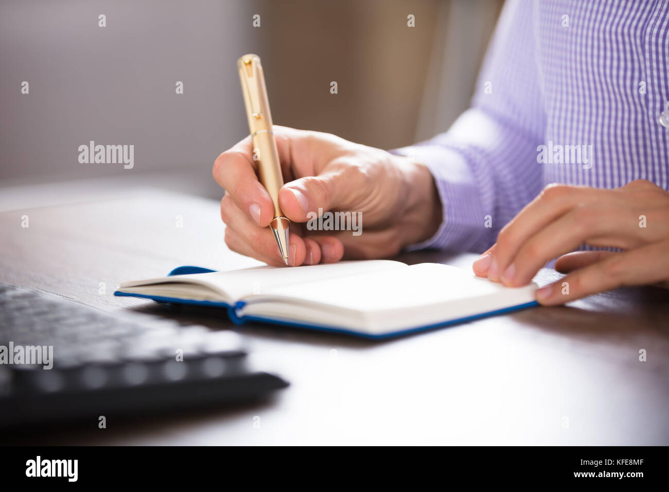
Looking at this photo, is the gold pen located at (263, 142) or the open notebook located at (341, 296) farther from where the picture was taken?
The gold pen is further away.

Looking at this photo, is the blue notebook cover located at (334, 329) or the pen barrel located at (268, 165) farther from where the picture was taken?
The pen barrel is further away.

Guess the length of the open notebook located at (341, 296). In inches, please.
I'd put the open notebook located at (341, 296) at 9.1in.

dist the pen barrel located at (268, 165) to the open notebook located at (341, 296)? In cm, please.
It's about 15.8cm.

